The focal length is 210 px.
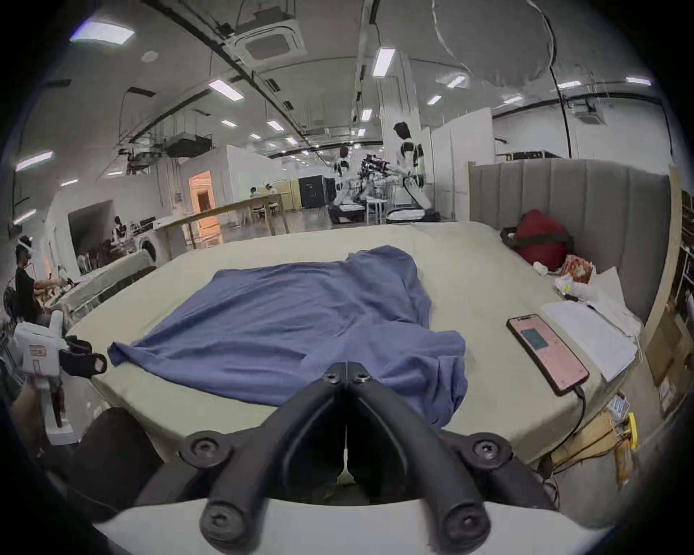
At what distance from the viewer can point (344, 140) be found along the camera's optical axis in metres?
7.325

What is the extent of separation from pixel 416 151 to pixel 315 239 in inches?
79.65

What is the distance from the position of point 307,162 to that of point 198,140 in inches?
169.22

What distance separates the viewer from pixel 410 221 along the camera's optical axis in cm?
239.4

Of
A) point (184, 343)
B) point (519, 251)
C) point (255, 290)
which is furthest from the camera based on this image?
point (519, 251)

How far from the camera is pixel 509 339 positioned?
24.4cm

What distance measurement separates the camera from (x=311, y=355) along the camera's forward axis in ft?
0.830

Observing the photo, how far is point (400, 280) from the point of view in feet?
1.331

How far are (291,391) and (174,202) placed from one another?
8574 mm

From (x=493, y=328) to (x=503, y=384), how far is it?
0.114 meters

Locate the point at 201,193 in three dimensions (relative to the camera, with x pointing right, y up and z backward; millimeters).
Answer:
(-5419, 3146, -5941)

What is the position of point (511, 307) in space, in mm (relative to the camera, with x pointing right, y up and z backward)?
(316, -57, -311)

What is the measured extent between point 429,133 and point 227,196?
6414 millimetres

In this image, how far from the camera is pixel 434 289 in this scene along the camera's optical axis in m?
0.412

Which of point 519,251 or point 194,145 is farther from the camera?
point 194,145

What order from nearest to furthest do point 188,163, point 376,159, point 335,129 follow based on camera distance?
point 376,159, point 188,163, point 335,129

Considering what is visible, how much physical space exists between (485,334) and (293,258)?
0.624 metres

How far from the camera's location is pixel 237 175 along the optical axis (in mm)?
6068

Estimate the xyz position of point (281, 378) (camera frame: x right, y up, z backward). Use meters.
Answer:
(-0.078, -0.118, -0.215)

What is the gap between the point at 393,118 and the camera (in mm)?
4587

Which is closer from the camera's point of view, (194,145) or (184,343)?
(184,343)

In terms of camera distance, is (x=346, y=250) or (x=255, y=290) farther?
(x=346, y=250)

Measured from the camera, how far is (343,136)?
723.3 centimetres
